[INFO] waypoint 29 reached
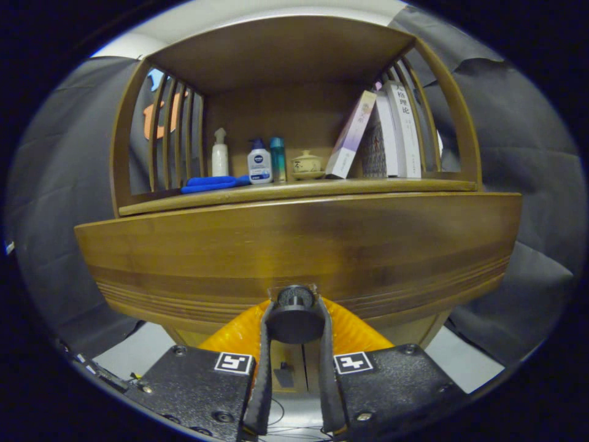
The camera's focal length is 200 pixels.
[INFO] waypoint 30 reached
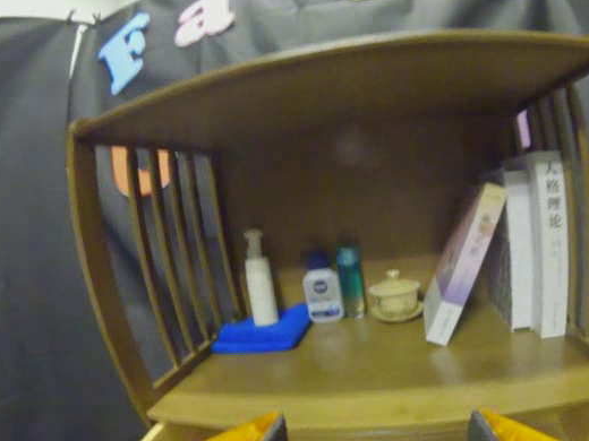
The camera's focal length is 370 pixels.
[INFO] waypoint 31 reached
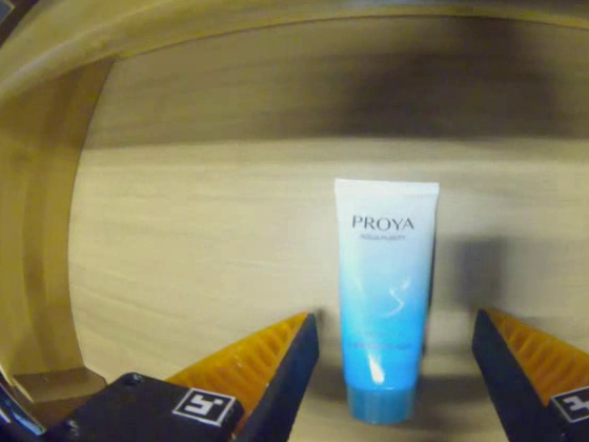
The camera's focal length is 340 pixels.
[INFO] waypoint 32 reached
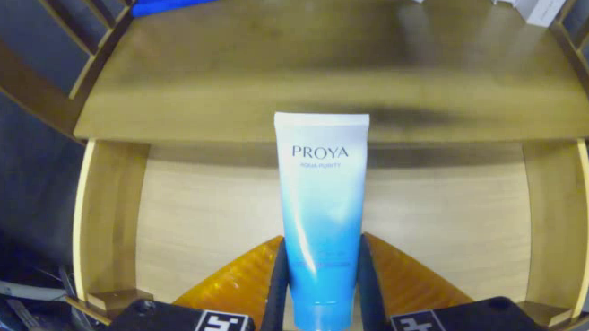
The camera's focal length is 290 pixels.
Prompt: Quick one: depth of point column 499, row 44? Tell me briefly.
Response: Looks like 0.196 metres.

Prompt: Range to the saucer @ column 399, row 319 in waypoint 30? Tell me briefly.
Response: The depth is 0.478 metres.

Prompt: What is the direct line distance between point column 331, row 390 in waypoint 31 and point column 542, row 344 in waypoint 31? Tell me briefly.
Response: Straight line: 0.100 metres.

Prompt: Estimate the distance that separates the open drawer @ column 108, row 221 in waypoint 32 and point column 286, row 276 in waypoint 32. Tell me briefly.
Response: roughly 0.252 metres

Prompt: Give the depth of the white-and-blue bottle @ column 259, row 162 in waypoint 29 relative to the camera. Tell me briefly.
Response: Close to 0.465 metres.

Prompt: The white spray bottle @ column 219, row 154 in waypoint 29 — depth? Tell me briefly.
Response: It's 0.458 metres away.

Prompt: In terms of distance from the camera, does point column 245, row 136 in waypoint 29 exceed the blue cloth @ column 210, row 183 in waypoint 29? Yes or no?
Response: yes

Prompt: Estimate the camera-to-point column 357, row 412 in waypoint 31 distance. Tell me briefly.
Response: Maybe 0.127 metres.

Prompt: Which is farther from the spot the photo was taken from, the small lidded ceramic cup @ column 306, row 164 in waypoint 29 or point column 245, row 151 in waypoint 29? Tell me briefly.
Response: The farther one is point column 245, row 151 in waypoint 29.

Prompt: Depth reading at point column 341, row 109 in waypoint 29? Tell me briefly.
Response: Approximately 0.459 metres.

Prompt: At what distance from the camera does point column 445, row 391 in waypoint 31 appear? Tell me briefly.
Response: Roughly 0.125 metres.

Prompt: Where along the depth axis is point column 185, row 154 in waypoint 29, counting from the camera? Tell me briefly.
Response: Looks like 0.411 metres.

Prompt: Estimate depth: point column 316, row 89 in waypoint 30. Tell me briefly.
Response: Close to 0.386 metres.

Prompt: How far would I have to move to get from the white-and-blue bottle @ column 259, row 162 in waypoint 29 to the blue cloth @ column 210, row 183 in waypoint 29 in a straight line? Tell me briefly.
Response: Approximately 0.144 metres.

